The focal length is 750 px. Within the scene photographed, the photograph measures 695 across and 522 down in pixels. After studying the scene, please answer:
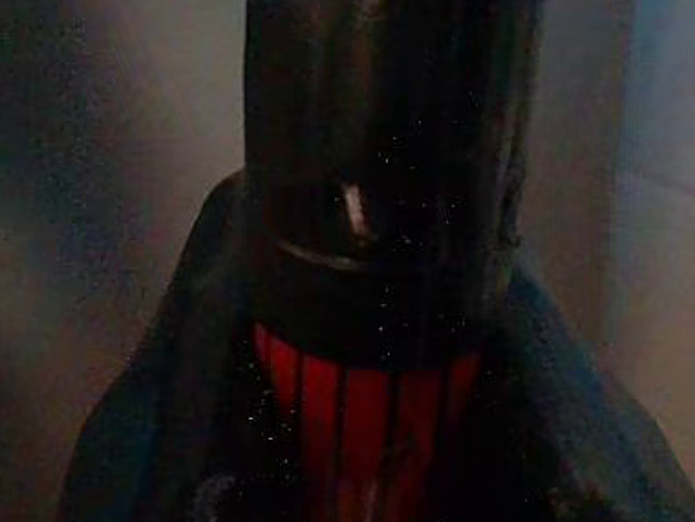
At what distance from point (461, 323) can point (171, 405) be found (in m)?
0.025

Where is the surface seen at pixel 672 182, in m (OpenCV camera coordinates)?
(0.214, -0.052, 0.498)

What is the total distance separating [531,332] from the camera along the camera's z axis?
0.225ft

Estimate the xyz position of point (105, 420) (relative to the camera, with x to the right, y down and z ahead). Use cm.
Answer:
(-2.0, 1.3, 6.0)

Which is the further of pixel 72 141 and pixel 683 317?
pixel 683 317

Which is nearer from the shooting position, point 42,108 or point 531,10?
point 531,10

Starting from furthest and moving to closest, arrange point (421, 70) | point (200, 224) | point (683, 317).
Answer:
point (683, 317), point (200, 224), point (421, 70)

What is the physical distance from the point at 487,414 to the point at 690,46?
1.452 feet

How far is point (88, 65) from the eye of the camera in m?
0.179

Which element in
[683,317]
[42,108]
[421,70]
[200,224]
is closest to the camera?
[421,70]

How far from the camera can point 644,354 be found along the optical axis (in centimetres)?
59.3

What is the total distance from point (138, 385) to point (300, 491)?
0.065ft

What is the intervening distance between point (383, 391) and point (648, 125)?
0.479 metres

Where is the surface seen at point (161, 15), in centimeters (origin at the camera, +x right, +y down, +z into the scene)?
(-4.8, -6.4, 18.7)

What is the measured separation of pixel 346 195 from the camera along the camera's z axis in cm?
5.7

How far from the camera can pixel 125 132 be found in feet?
0.634

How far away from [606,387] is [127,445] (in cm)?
4.1

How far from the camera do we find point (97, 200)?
196 millimetres

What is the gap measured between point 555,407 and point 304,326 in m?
0.022

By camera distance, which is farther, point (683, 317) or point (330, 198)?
point (683, 317)

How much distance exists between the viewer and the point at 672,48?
1.478 feet

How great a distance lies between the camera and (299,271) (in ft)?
0.197

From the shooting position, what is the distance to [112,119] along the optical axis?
0.621 ft
